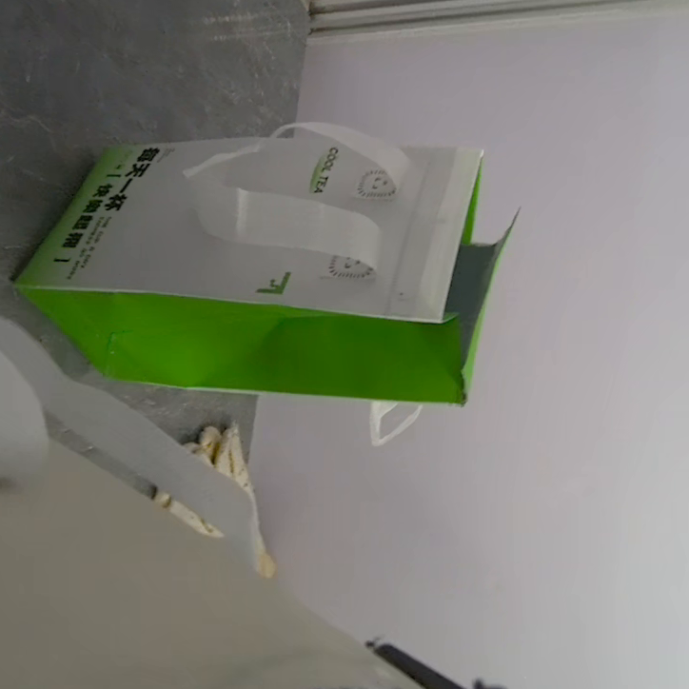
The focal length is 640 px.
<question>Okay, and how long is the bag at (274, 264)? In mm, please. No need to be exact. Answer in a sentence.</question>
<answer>It comes to about 274 millimeters.</answer>
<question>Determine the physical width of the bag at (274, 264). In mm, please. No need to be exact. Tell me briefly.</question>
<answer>Somewhere near 141 millimeters.</answer>
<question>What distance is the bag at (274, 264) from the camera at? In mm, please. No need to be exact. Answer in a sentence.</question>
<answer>Its depth is about 340 millimeters.</answer>
